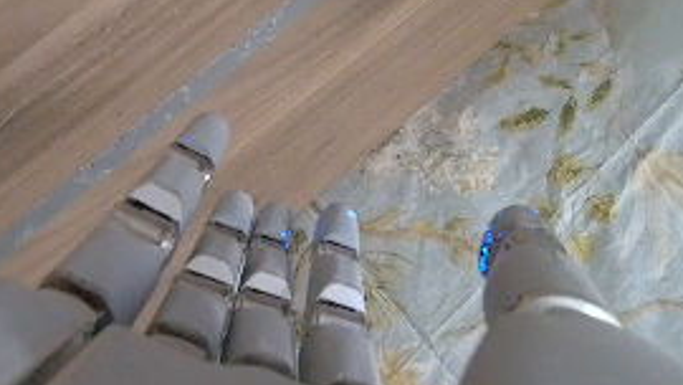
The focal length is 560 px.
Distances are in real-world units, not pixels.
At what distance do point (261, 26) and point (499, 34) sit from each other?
355 mm

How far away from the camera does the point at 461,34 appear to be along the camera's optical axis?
54.4cm

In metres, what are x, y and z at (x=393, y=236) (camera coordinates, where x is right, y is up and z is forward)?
(0.048, -0.042, 0.548)

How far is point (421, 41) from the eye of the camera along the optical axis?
49.4cm

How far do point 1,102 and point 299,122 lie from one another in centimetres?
23.2

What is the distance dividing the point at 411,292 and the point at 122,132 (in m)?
0.311

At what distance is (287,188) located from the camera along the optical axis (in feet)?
1.656

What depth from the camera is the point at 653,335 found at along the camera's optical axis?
0.480 metres

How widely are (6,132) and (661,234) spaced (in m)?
0.503

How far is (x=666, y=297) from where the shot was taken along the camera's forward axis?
487mm

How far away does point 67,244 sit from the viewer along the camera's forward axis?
0.333 meters

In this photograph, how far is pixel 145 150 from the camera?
328 millimetres

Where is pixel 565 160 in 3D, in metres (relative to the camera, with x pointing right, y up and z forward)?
(0.207, 0.025, 0.547)

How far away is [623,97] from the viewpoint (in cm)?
56.1

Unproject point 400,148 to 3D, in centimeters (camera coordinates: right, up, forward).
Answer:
(5.8, 4.0, 58.3)

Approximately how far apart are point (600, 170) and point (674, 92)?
0.098m

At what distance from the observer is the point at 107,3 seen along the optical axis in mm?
244
